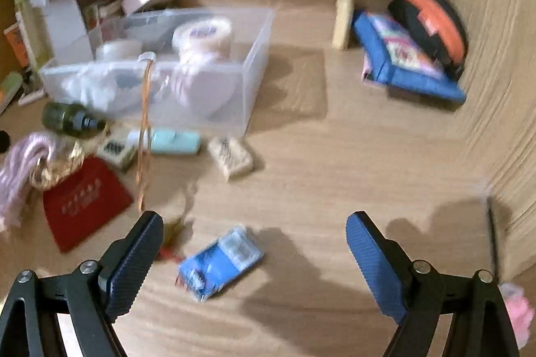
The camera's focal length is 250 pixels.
Q1. A point further along the ray from the small blue packet at <221, 263> past the bottle at <65, 118> lies on which side of the bottle at <65, 118>, right or left?
A1. Left.

Q2. Asked which side of the gold trinket the cream tube at <342, 18> is on, which answer would be a lie, right or left?
A2. Left.

Q3. If you spun the picture half a turn, which of the small blue packet at <221, 263> or the gold trinket would sit higher in the frame?
A3. The small blue packet.

Q4. Seen from the camera, does reaching the red pouch from its right put the hand between the small blue packet at <221, 263> and the red pouch?
A4. Yes.

Q5. Counting objects from the left edge of the photo, would the gold trinket be counted before the cream tube at <342, 18>?
A5. Yes.

Q6. In top-left-origin pixel coordinates, is the y of the cream tube at <342, 18> minus the y of the gold trinket negative or positive?
A6. Negative.

